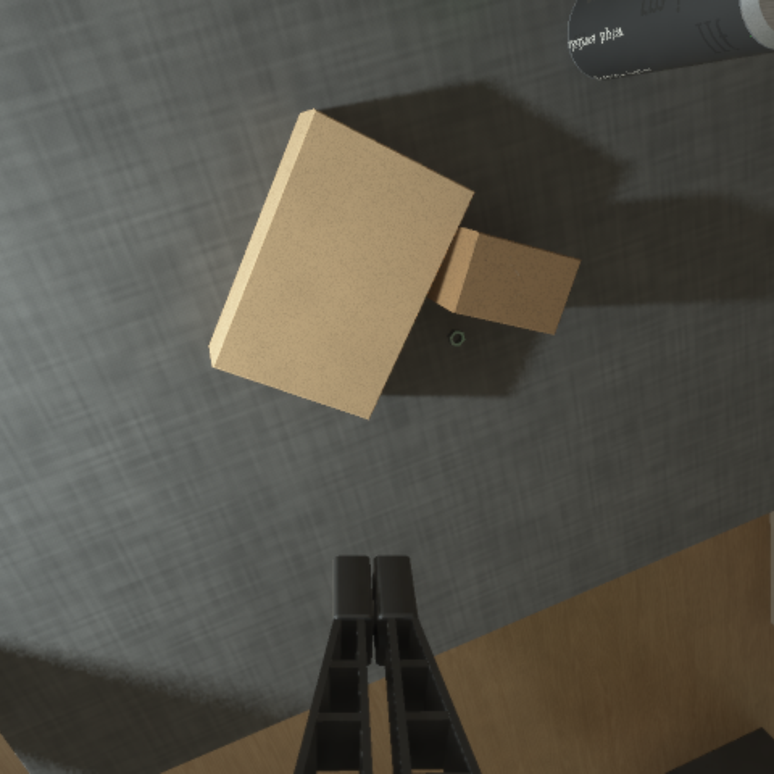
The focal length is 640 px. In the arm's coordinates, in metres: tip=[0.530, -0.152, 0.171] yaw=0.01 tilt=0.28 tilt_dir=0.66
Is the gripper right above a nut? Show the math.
Nut: at (450, 337)
Where the gripper would land: (268, 349)
Offset right in the picture ≈ 0.123 m
Offset up in the picture ≈ -0.011 m
Picture right, in the arm's axes = (cos(yaw), sin(yaw)) = (cos(0.01), sin(0.01)) = (1.000, 0.010)
Picture up, in the arm's axes = (-sin(yaw), cos(yaw)) = (-0.010, 1.000)
Move = offset right × picture right + offset up × picture up = 0.123 × (1.000, 0.010) + (-0.011) × (-0.010, 1.000) = (0.123, -0.010) m
Target = tip + move = (0.530, -0.152) + (0.123, -0.010) = (0.653, -0.162) m
Distance to move = √(0.123² + (-0.010)²) = 0.123 m
Lined up (within 0.02 m)? 0.123 ≥ 0.02, so no
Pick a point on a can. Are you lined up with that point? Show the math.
Can: at (686, 33)
Where the gripper would land: (268, 349)
Offset right in the picture ≈ 0.189 m
Offset up in the picture ≈ 0.155 m
Picture right, in the arm's axes = (cos(yaw), sin(yaw)) = (cos(0.01), sin(0.01)) = (1.000, 0.010)
Picture up, in the arm's axes = (-sin(yaw), cos(yaw)) = (-0.010, 1.000)
Move = offset right × picture right + offset up × picture up = 0.189 × (1.000, 0.010) + 0.155 × (-0.010, 1.000) = (0.187, 0.157) m
Target = tip + move = (0.530, -0.152) + (0.187, 0.157) = (0.717, 0.005) m
Distance to move = √(0.187² + 0.157²) = 0.244 m
Lined up (within 0.02 m)? 0.244 ≥ 0.02, so no
